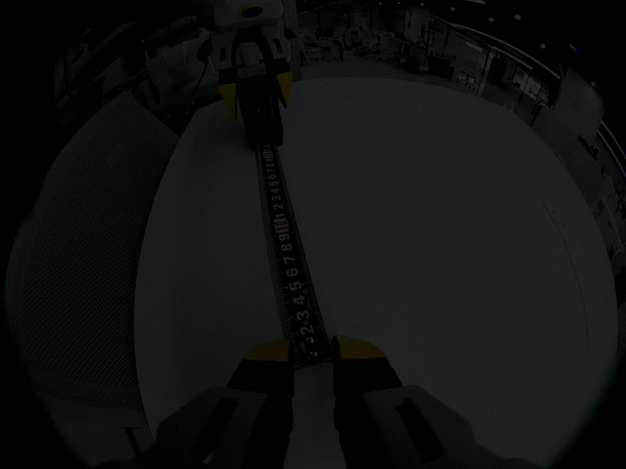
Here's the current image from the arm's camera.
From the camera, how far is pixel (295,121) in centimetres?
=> It's 26.3 cm away.
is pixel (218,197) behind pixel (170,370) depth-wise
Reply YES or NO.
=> YES
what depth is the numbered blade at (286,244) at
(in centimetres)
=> 15.5 cm from the camera.
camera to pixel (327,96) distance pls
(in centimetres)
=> Its depth is about 31.3 cm.
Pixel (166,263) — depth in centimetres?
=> 15.9 cm from the camera.
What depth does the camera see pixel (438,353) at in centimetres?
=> Roughly 11.4 cm from the viewpoint.
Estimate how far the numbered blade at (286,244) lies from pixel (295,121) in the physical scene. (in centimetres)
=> Straight line: 20.8 cm.
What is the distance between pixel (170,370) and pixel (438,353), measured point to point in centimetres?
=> That's roughly 20.7 cm.
